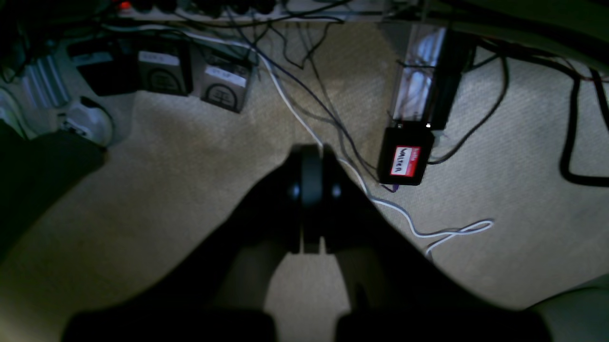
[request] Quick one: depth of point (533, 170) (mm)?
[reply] The distance between the lens and point (533, 170) is 479 mm.
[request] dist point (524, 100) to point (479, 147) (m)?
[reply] The distance separating point (524, 100) and point (479, 147) is roughly 0.097 m.
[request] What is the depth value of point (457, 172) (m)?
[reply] Measured from the camera, point (457, 172) is 0.498 m away.
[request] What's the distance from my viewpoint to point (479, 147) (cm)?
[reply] The distance between the lens and point (479, 147) is 46.8 cm.
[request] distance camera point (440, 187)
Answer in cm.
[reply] The z-distance from the camera to point (440, 187) is 51.9 cm.
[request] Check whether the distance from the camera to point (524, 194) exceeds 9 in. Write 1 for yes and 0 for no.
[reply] 1
